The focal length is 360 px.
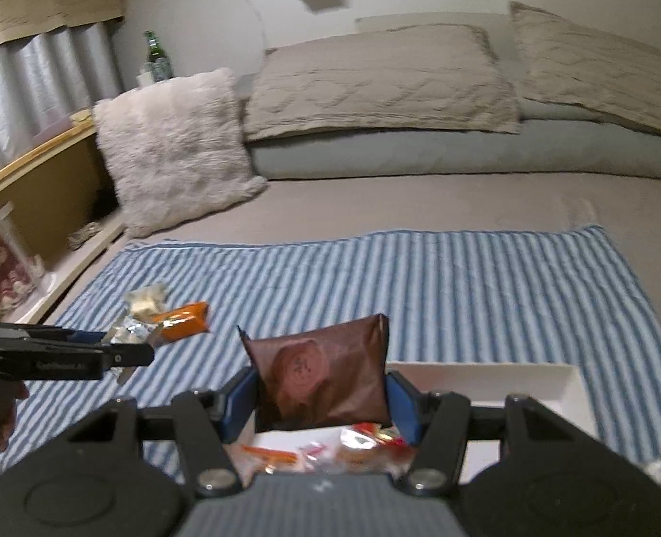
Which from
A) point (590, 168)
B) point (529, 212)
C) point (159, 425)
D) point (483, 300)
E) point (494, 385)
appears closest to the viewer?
point (159, 425)

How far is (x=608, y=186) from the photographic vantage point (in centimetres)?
66.5

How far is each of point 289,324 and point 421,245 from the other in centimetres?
24.7

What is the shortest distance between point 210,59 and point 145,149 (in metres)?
0.632

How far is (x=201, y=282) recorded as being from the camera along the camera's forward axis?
583mm

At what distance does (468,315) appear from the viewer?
1.395ft

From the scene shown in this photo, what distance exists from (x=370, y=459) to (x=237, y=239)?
1.787 ft

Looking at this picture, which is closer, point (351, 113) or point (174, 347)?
point (174, 347)

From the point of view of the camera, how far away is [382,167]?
2.838ft

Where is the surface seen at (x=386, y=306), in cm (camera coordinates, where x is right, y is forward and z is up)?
(7.5, 46.7, -5.1)

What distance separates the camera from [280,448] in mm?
294

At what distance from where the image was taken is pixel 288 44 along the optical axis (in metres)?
1.045

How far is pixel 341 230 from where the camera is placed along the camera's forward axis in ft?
2.217

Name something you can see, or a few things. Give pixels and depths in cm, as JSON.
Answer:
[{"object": "brown snack packet", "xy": [322, 372], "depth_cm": 12.7}, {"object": "white box", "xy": [513, 381], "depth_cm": 31.3}]

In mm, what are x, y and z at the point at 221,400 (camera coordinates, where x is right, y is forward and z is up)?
(-31, 91, -37)

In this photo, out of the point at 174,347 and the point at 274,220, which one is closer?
the point at 174,347

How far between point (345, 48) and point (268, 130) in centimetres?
35.5

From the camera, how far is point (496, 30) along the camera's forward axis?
0.873 meters
